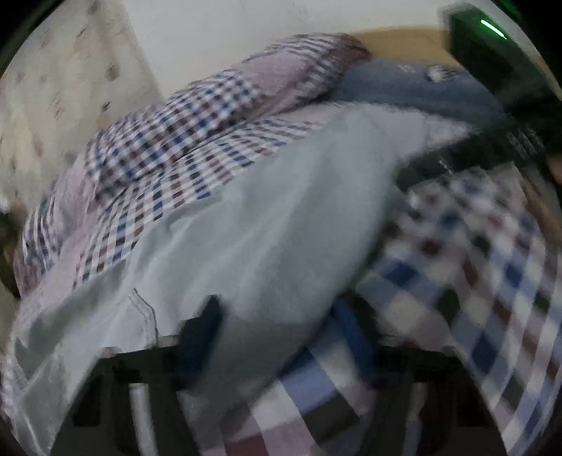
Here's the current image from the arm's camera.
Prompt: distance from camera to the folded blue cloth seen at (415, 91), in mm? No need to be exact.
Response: about 462 mm

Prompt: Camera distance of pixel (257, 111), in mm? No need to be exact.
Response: about 642 mm

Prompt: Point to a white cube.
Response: not in this picture

